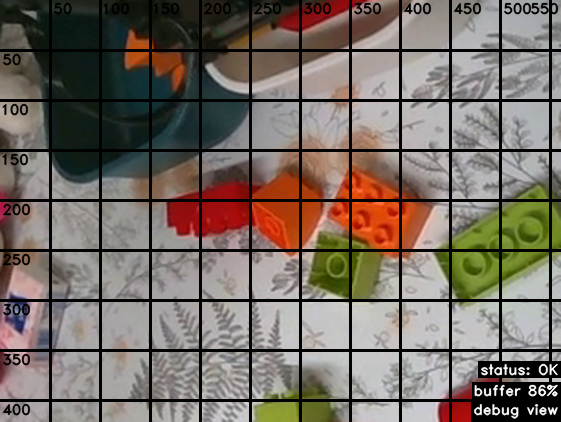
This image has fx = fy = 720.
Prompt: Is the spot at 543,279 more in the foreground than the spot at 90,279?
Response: Yes

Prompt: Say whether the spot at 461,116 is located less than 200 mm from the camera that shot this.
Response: No

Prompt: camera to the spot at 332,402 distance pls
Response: Around 415 mm

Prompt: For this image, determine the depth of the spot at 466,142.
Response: Around 375 mm

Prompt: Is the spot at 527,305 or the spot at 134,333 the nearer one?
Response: The spot at 527,305

